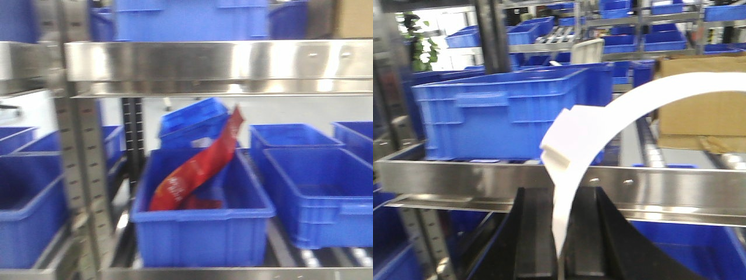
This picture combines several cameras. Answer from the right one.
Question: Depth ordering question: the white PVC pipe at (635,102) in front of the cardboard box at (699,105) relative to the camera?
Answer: Yes

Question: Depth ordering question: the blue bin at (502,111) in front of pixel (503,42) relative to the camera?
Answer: Yes

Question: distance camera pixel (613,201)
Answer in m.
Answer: 0.528 meters

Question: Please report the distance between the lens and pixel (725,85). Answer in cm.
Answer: 10.3 centimeters

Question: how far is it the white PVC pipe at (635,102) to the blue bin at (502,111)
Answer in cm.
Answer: 48.6 centimeters

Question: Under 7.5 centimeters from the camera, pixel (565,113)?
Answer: No

